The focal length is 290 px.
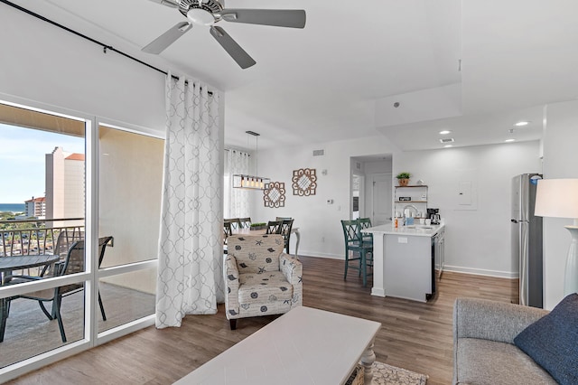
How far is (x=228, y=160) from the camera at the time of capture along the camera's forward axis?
7000 millimetres

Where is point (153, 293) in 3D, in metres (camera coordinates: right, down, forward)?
(-1.51, 1.12, 3.26)

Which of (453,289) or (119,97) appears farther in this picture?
(453,289)

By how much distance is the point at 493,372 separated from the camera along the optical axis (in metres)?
1.44

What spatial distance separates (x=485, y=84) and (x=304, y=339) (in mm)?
2673

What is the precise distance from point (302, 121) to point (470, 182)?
131 inches

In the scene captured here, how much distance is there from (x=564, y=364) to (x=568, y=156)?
2613 mm

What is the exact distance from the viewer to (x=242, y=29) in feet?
8.09

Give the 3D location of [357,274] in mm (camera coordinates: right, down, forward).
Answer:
(1234, 1479, 5289)

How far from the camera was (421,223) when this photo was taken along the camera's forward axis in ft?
17.4

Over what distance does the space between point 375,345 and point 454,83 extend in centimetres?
307

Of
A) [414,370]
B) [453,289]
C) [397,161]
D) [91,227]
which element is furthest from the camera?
[397,161]

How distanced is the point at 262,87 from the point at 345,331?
2928mm

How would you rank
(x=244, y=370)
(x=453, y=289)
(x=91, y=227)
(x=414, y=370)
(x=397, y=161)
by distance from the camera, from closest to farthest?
1. (x=244, y=370)
2. (x=414, y=370)
3. (x=91, y=227)
4. (x=453, y=289)
5. (x=397, y=161)

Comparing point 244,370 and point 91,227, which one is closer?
point 244,370

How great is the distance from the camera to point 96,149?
2.70 m

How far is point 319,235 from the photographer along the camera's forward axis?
23.0 ft

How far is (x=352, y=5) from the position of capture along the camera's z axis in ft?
7.02

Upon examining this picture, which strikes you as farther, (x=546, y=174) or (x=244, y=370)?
(x=546, y=174)

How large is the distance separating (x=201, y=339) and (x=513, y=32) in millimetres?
3407

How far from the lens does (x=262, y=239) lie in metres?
3.69

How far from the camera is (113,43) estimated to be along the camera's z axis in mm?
2662

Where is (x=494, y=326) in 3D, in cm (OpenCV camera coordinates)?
(127, 83, 181)
